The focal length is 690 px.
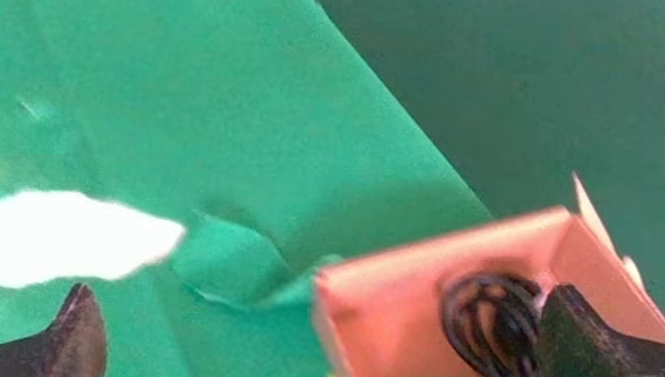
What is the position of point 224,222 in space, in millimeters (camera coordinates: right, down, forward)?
(-75, 24, 469)

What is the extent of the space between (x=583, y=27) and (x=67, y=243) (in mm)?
1877

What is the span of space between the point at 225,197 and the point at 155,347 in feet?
0.445

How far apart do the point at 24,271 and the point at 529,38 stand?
5.834 ft

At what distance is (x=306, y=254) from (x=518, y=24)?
1.723 metres

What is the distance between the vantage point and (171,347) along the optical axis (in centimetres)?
41.0

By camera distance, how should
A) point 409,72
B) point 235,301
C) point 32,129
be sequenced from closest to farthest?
point 235,301, point 32,129, point 409,72

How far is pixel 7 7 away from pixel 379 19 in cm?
146.4

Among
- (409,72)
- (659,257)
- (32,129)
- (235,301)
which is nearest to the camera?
(235,301)

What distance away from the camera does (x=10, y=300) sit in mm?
419

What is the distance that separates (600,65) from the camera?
6.299 feet

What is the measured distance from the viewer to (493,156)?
1639mm

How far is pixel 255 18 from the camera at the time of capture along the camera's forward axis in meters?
0.679

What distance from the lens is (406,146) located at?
0.570 metres

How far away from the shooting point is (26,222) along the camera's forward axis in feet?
1.529

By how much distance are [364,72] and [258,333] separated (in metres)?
0.297

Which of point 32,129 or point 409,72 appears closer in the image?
point 32,129

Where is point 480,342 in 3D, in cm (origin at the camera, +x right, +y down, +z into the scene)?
(9.1, 9.6, 42.8)

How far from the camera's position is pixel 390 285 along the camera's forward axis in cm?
43.0

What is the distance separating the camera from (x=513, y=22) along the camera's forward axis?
2045 millimetres

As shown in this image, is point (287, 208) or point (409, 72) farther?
point (409, 72)

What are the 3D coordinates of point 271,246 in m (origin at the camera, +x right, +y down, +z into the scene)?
(-0.042, 0.040, 0.472)

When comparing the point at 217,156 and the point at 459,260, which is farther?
the point at 217,156
